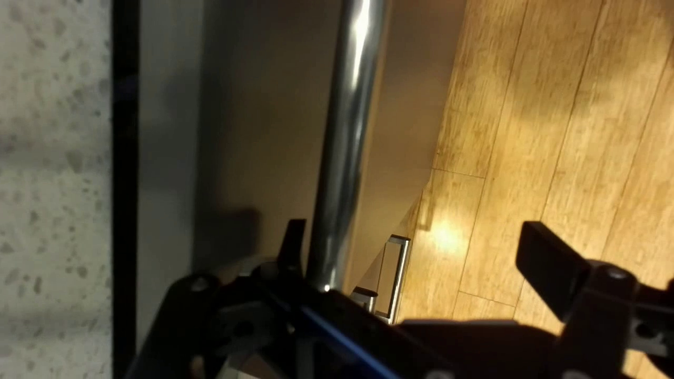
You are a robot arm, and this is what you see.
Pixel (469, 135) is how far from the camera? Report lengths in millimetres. About 906 mm
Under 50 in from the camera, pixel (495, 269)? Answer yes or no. Yes
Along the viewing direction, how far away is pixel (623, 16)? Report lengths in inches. About 30.4 in
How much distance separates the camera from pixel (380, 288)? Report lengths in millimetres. About 702 mm
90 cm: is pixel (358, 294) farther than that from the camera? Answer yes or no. No
